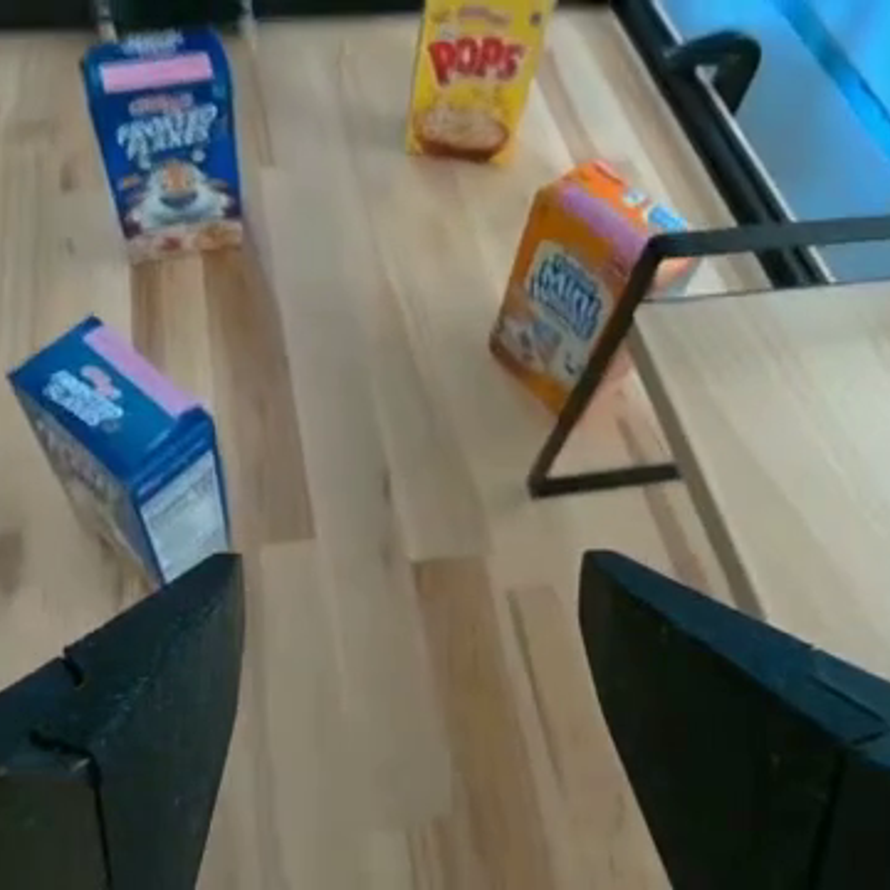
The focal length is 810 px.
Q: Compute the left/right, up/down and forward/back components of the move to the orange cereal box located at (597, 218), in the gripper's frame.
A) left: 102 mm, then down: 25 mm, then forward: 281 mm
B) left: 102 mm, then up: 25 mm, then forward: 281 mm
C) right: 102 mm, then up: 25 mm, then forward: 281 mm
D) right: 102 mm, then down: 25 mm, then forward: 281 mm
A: C
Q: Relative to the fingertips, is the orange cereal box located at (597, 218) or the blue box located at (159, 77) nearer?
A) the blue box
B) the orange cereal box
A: B
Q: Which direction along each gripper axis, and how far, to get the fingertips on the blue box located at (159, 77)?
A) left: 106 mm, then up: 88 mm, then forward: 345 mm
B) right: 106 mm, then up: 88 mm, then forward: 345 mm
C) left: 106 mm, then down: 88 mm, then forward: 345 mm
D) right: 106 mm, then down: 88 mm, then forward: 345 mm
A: A
